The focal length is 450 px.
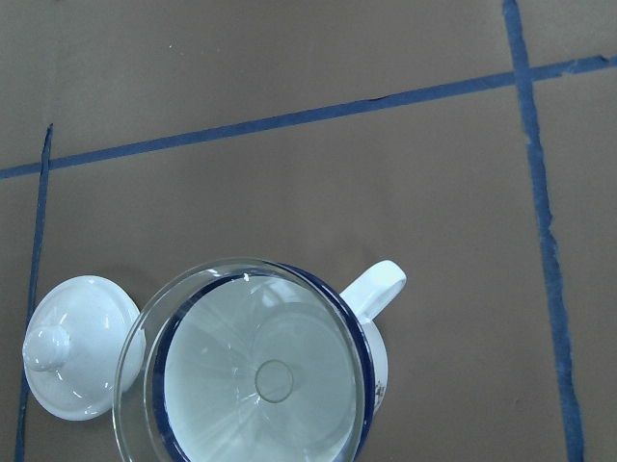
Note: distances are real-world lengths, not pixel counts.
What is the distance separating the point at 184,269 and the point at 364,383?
0.19 meters

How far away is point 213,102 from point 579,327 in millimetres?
302

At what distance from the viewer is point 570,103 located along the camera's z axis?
0.28 m

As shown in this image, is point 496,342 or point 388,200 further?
point 388,200

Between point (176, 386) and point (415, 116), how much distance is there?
229 mm

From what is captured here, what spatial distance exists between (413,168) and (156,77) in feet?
0.77

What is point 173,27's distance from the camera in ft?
1.28

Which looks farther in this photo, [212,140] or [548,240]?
[212,140]

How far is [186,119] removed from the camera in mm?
367

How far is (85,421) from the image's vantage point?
34.5cm

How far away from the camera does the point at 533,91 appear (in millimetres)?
290

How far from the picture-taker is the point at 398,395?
0.920 ft

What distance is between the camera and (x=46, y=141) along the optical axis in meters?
0.41

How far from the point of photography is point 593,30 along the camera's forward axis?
0.938 feet

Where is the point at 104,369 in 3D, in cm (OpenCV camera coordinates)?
(-15.2, 10.1, 33.3)

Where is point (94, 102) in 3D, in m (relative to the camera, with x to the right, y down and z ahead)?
(-0.191, -0.117, 0.401)

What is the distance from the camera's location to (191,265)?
0.34m

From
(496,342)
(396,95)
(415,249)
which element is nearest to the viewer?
(496,342)

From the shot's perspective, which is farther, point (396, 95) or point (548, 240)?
point (396, 95)

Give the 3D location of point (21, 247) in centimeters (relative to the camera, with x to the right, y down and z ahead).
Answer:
(-25.5, 1.3, 39.6)

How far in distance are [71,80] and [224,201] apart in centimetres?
20.7

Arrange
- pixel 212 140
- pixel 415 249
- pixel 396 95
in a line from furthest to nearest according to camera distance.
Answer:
1. pixel 212 140
2. pixel 396 95
3. pixel 415 249

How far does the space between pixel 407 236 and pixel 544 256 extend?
0.270 feet
